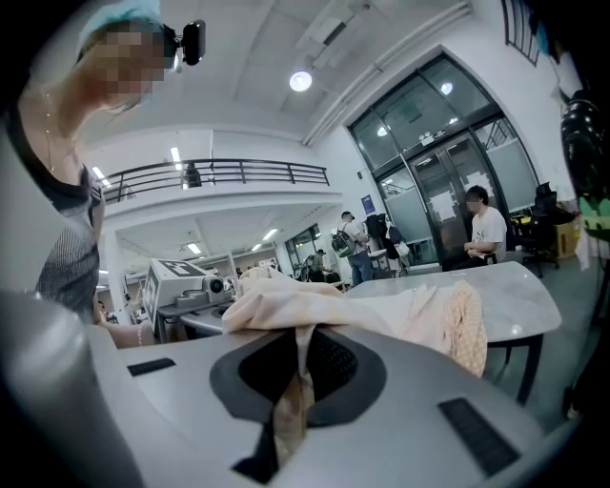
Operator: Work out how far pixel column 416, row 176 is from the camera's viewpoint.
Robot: Roughly 249.4 centimeters.
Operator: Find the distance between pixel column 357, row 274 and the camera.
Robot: Looks like 240.4 centimeters.
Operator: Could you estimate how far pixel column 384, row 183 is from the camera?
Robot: 317.5 centimeters from the camera.
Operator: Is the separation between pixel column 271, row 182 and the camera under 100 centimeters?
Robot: no
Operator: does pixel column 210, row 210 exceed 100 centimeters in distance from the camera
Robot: yes
